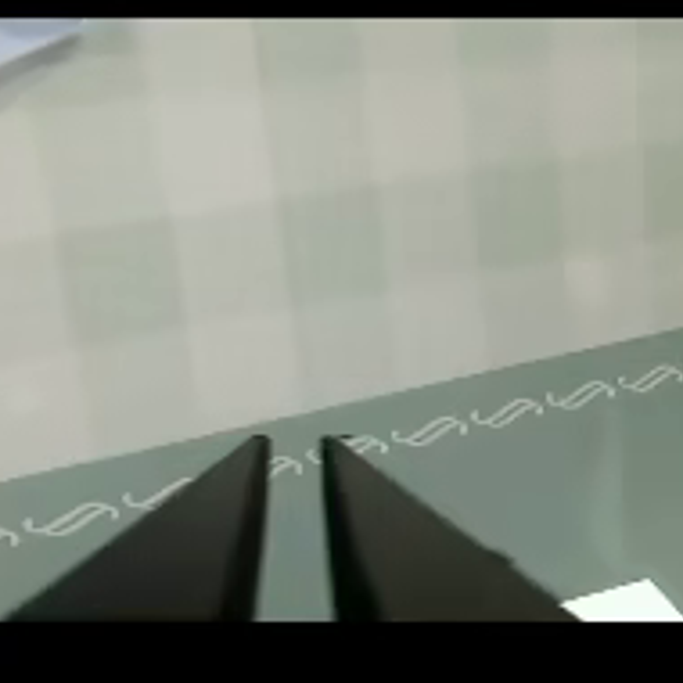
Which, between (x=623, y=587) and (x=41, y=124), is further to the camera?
(x=623, y=587)

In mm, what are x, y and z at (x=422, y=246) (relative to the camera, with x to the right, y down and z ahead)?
(31, -36, 330)

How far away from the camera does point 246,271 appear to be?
0.308 meters

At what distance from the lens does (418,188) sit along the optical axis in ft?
1.069

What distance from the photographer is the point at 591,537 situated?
377 millimetres

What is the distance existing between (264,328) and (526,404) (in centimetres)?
11.6

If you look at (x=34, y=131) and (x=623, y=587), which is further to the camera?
(x=623, y=587)

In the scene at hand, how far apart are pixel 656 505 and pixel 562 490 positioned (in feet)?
0.162

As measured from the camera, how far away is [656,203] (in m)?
0.363

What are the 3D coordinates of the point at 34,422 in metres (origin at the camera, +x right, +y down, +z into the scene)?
(-0.105, 0.028, 0.291)

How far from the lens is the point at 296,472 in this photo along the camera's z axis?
32.7cm

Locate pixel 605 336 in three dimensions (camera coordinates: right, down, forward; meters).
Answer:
(0.110, -0.002, 0.365)

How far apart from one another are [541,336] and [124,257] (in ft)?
0.556

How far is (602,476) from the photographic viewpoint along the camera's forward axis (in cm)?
37.5

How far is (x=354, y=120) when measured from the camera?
0.311 m

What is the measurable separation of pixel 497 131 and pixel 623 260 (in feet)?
0.261

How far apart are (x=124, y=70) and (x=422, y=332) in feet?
0.476

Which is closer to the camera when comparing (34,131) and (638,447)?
(34,131)

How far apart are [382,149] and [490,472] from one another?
13.8cm

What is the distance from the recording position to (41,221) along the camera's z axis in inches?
11.06

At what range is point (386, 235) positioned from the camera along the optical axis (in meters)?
0.324
